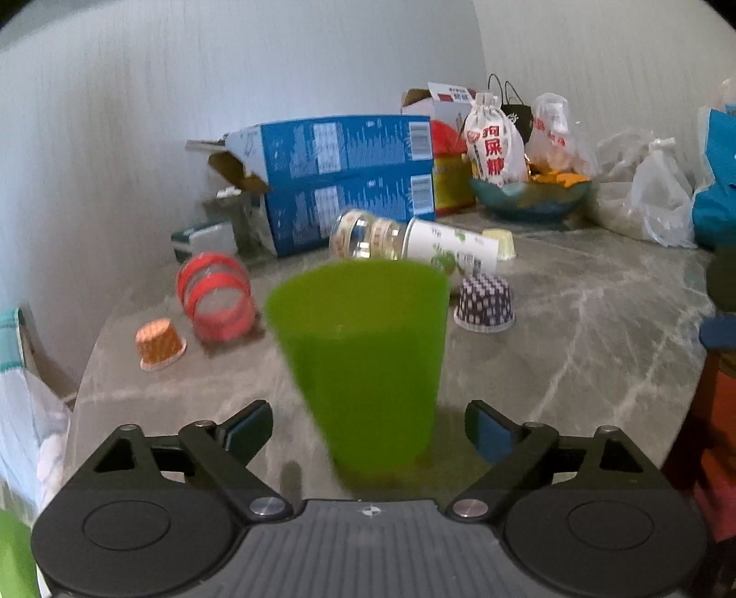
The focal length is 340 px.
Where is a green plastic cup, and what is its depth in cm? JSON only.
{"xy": [387, 337], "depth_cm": 10.7}
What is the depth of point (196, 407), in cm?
20.0
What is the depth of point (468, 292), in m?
0.240
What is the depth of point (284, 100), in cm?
60.6
